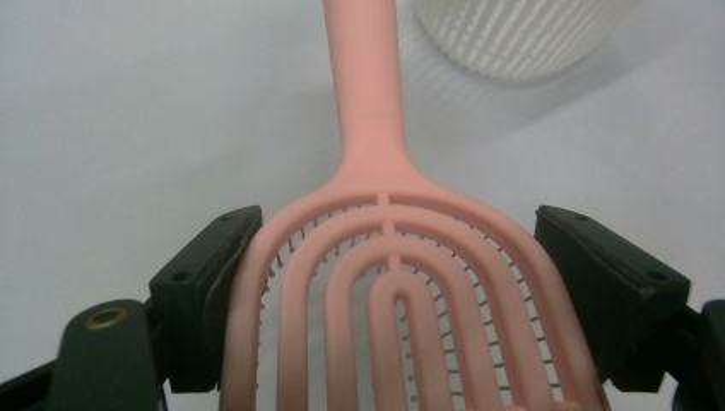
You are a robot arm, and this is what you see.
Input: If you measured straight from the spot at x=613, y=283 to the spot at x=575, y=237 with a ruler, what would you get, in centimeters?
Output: Approximately 1.3 cm
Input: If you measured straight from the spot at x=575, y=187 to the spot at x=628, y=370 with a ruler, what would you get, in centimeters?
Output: Approximately 15.9 cm
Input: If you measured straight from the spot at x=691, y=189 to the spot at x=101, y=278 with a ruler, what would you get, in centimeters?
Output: Approximately 31.7 cm
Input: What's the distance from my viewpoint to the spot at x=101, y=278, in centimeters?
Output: Approximately 17.2 cm
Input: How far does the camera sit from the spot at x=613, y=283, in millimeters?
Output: Approximately 69 mm
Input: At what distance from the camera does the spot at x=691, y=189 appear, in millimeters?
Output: Approximately 212 mm
